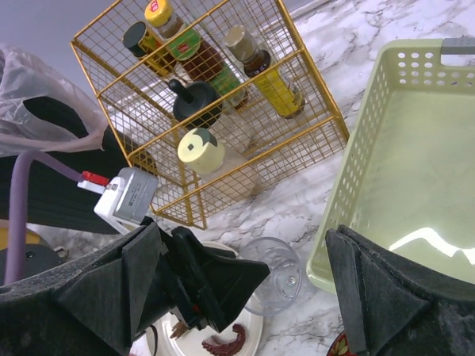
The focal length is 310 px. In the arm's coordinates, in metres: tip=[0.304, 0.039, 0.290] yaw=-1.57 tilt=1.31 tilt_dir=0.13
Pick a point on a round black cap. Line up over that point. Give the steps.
Round black cap: pixel (194, 97)
Where the gripper would land: (353, 288)
Offset right in the picture ≈ -0.135 m
Offset up in the picture ≈ 0.223 m
Picture right, in the arm's axes = (cos(yaw), sin(yaw)) = (cos(-1.57), sin(-1.57)) = (0.001, -1.000)
Picture up, in the arm's axes = (-sin(yaw), cos(yaw)) = (1.000, 0.001)
Move = offset right × picture right + offset up × picture up = -0.135 × (0.001, -1.000) + 0.223 × (1.000, 0.001) = (0.223, 0.135) m
Target = tip + move = (0.304, 0.039) + (0.223, 0.135) = (0.527, 0.174) m
Distance to move = √(0.223² + 0.135²) = 0.261 m
Lined up already (within 0.02 m)? 0.261 ≥ 0.02, so no
